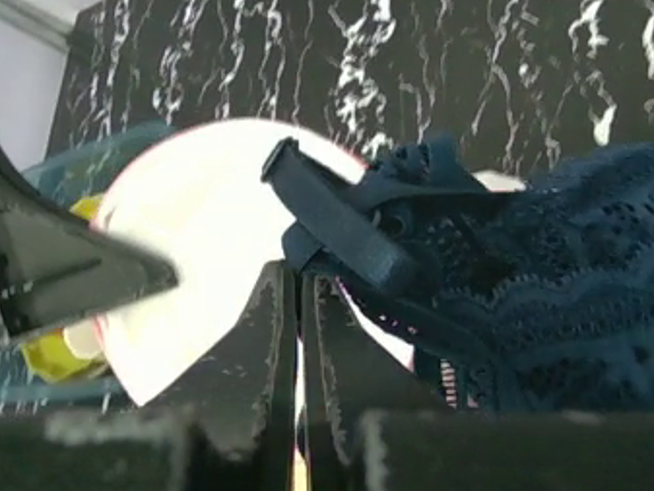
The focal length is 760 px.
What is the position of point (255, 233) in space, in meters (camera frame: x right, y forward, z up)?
(-0.033, 0.350, 0.006)

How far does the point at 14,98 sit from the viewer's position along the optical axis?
3.332 feet

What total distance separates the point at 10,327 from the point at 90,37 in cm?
75.1

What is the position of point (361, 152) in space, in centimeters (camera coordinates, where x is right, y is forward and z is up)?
(3.0, 65.0, 8.0)

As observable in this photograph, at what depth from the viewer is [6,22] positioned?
1010mm

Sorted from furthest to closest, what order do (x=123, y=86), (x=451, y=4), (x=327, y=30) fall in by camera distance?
1. (x=123, y=86)
2. (x=327, y=30)
3. (x=451, y=4)

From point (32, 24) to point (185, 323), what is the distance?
0.826 meters

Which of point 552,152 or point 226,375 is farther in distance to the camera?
point 552,152

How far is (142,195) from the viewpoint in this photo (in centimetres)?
35.0

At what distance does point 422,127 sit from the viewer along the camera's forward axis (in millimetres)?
618

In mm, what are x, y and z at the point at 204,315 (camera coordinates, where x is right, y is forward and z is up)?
(-58, 363, -33)

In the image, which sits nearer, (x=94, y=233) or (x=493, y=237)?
(x=493, y=237)

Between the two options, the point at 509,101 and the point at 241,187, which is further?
the point at 509,101

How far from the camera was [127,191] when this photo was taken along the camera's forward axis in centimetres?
35.0

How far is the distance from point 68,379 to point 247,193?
0.429 metres

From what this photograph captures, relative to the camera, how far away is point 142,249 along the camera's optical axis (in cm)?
35.6

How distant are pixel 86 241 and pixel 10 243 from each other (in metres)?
0.035

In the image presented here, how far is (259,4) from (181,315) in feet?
1.699

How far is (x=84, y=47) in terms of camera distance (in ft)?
3.284

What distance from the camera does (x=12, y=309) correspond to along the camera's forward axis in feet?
1.131

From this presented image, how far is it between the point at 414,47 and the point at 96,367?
39.8cm

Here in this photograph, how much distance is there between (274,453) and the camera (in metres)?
0.070

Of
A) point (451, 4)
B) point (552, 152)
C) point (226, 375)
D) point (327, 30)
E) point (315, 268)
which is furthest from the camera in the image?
point (327, 30)
